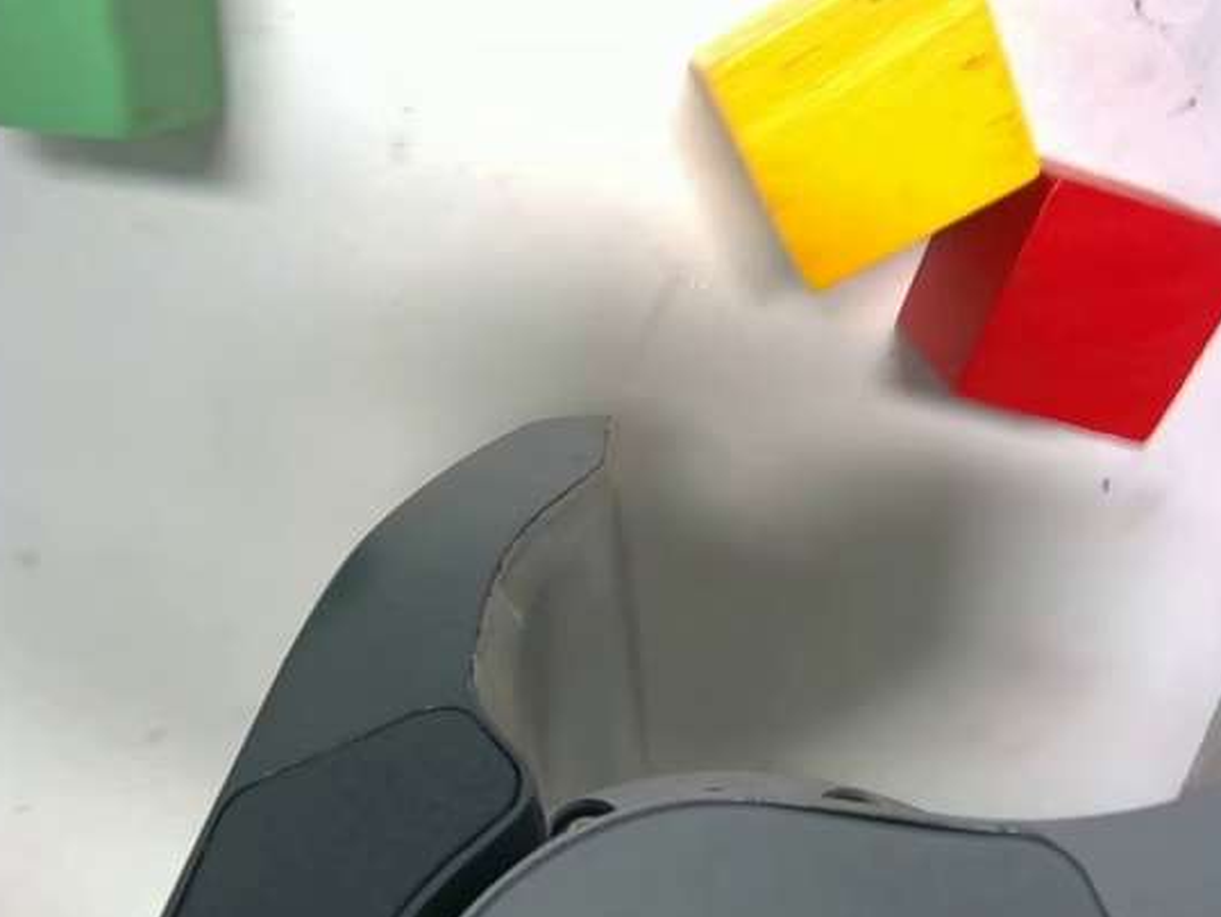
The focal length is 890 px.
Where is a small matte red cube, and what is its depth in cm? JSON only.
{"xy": [1072, 300], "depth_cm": 15.1}
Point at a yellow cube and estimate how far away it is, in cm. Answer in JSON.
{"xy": [865, 98], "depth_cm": 13.4}
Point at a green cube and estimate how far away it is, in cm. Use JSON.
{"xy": [100, 51], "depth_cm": 13.1}
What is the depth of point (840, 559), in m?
0.224
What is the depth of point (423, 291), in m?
0.190
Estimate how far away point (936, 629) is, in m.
0.235
